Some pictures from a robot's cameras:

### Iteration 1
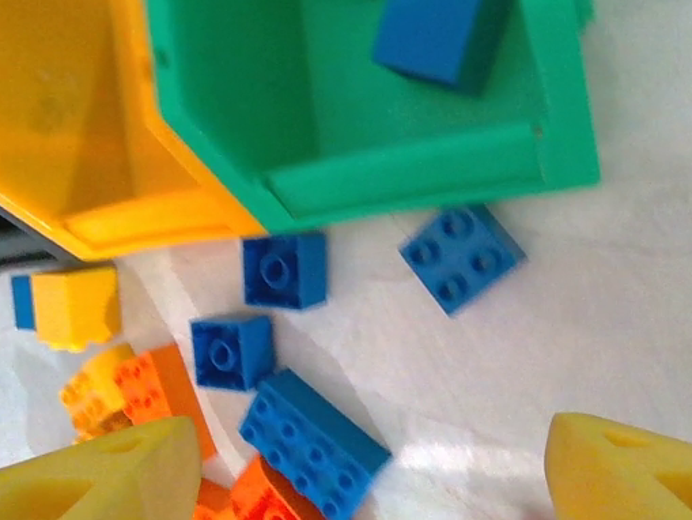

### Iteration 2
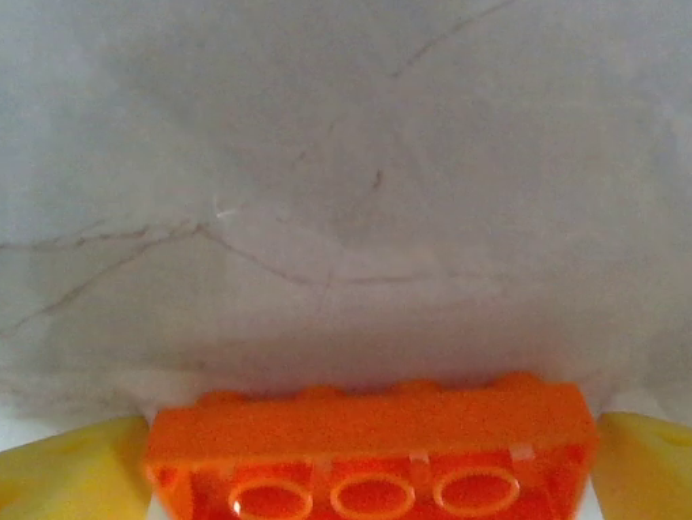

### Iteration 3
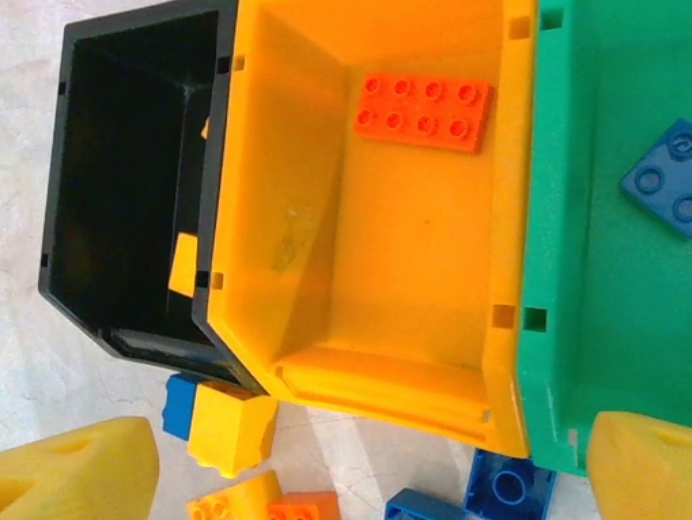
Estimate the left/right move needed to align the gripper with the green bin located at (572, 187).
right 6.5 cm

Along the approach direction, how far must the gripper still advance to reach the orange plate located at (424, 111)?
18.1 cm

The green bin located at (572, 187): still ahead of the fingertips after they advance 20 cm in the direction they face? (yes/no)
no

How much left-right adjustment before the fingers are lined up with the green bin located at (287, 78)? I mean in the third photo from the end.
left 3.2 cm

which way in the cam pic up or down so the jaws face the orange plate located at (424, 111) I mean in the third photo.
up

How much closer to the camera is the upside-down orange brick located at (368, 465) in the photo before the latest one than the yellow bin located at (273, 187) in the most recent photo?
14.9 cm

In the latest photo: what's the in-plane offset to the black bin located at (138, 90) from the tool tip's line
left 13.2 cm and up 1.5 cm

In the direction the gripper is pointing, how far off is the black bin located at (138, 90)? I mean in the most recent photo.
24.6 cm

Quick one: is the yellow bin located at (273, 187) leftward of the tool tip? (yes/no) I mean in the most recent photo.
yes

